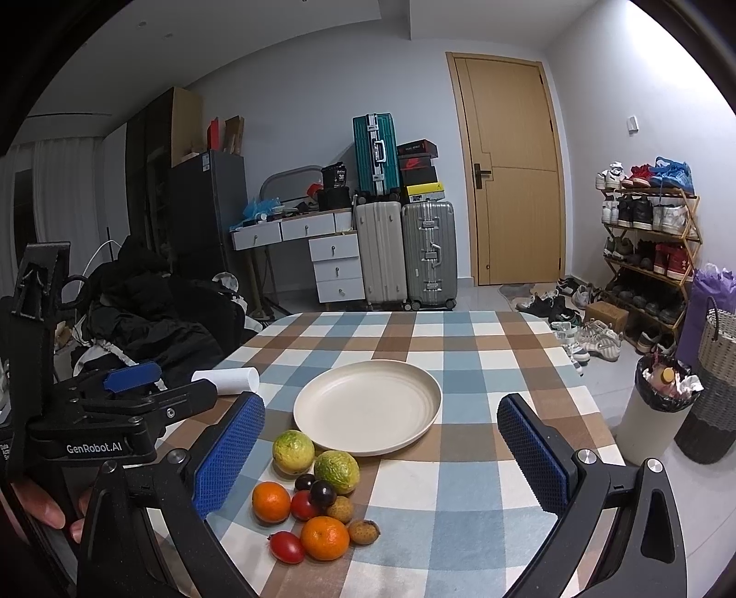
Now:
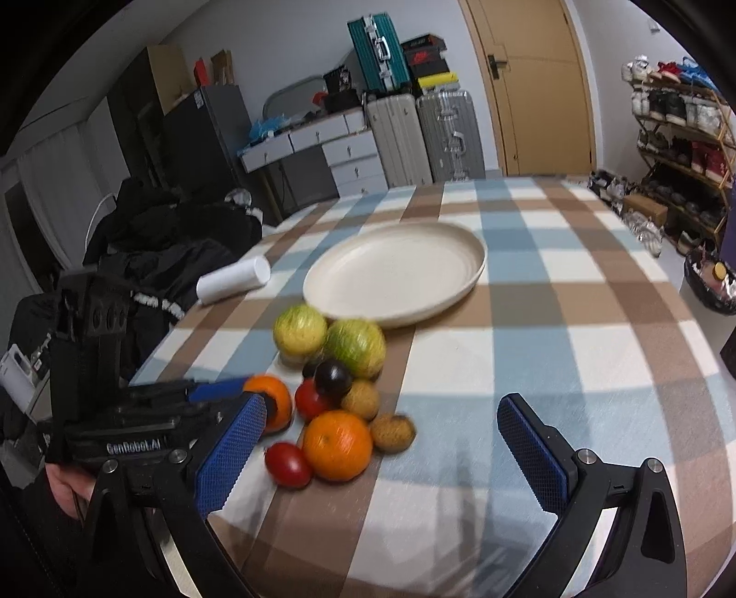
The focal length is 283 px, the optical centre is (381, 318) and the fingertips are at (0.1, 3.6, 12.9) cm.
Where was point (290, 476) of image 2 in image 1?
[290, 555]
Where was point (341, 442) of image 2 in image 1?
[330, 536]
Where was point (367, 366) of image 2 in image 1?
[348, 487]
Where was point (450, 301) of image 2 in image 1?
[410, 441]
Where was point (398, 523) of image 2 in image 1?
[366, 589]
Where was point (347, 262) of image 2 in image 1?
[330, 393]
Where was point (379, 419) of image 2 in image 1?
[355, 523]
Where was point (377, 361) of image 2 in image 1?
[355, 483]
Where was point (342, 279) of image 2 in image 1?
[325, 408]
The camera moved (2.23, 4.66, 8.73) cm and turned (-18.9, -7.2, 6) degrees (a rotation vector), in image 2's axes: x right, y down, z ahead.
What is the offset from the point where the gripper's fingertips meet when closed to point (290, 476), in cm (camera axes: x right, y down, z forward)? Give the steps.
Same point in image 1: (290, 555)
Lens distortion: too large to triangulate
Estimated depth ≈ 15.0 cm
Right of the camera ≈ -5.7 cm
Down from the camera ≈ 9.9 cm
Offset = (right, down, depth) − fingertips = (-5.7, 9.9, 15.0) − (0.1, 3.6, 12.9) = (-5.8, 6.3, 2.1) cm
Would the fingertips close on that exact spot? no
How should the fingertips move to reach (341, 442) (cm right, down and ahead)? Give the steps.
Same point in image 1: (330, 536)
Lens distortion: too large to triangulate
Estimated depth ≈ 15.2 cm
Right of the camera ≈ -2.3 cm
Down from the camera ≈ 7.2 cm
Offset = (right, down, depth) − fingertips = (-2.3, 7.2, 15.2) − (0.1, 3.6, 12.9) = (-2.4, 3.6, 2.3) cm
Would the fingertips close on that exact spot? no
